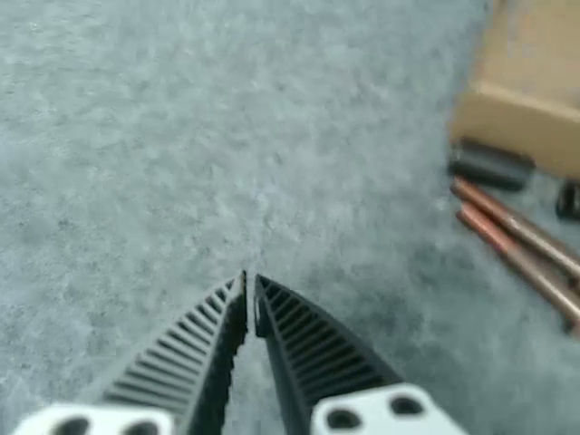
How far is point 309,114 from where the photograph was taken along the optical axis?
0.229 meters

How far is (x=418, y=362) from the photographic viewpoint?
16.2 centimetres

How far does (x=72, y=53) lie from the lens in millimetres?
277

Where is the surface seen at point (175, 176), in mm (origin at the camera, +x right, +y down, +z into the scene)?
(-61, -24, 218)

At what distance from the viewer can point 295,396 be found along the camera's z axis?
82mm

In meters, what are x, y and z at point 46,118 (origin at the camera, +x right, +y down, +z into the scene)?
(-0.148, -0.063, 0.250)

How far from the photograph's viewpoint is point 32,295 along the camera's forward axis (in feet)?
0.638

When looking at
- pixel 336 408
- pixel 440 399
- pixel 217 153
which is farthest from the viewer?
pixel 217 153

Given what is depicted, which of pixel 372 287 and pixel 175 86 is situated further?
pixel 175 86

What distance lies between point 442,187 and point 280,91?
4.27 inches

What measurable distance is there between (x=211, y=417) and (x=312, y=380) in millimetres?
23

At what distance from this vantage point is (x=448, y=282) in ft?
0.575

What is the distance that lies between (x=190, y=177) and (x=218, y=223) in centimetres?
3.6

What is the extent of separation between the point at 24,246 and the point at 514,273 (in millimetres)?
233

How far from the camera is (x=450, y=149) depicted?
0.205 metres

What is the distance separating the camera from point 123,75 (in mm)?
261

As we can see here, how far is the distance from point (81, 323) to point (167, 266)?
0.045 metres

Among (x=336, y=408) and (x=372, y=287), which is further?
(x=372, y=287)

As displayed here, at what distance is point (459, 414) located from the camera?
0.493ft

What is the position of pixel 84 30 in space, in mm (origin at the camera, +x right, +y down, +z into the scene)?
(-143, -134, 287)

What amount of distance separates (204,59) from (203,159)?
0.080 meters

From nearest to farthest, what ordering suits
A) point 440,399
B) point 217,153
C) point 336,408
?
point 336,408
point 440,399
point 217,153

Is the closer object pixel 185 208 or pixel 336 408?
pixel 336 408
